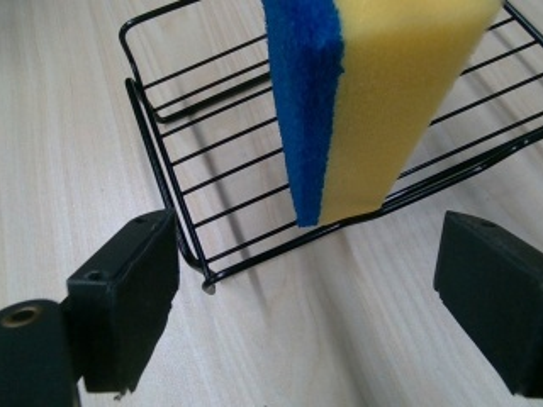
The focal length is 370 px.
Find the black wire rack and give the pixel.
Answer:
(192, 128)

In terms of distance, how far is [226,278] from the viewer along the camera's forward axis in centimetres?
19.2

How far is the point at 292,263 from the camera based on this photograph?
0.625ft

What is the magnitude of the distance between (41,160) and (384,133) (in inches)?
9.03

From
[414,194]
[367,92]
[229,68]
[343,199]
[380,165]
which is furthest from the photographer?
[229,68]

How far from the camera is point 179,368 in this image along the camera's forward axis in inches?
7.00

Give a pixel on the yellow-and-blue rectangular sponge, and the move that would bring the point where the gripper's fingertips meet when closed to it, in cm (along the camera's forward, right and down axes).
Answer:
[370, 102], offset (-3.6, 1.2, -2.7)

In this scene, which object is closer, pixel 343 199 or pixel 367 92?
pixel 367 92

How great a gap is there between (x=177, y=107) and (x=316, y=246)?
127 millimetres

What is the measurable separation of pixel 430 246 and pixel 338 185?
0.094 meters

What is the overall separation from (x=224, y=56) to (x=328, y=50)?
0.671 ft

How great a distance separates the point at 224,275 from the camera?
18.7 centimetres

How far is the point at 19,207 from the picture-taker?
22.5cm

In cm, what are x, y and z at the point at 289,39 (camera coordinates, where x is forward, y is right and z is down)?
(6.8, 0.3, -3.0)

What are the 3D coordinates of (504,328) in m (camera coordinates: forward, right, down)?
(0.074, 0.047, 0.025)

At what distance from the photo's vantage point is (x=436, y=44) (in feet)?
0.207

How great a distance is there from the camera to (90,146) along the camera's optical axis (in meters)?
0.235

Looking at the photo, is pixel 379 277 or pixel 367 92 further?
pixel 379 277

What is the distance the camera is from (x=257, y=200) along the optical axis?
0.673ft
